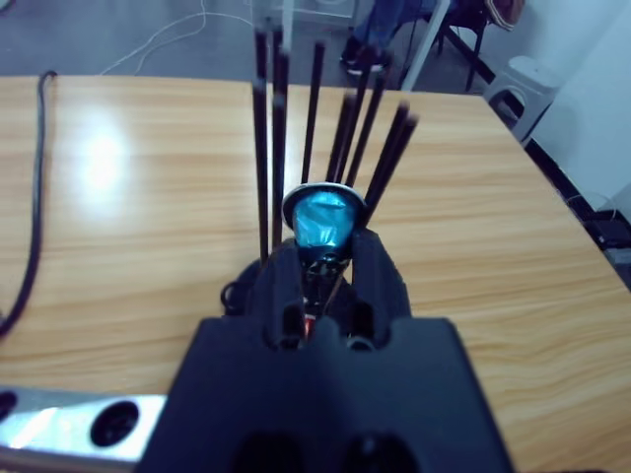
**How far from the camera would you say point 110,352 is, in centimeters? Number only.**
21.3

**Between point 110,336 and point 518,259, which is nearer the lens?**
point 110,336

**How far is point 534,122 from me, looking through this camera, in centimeters? Number only.**
148.6

**Which is the closer of the two, point 514,239 or point 128,266?**
point 128,266

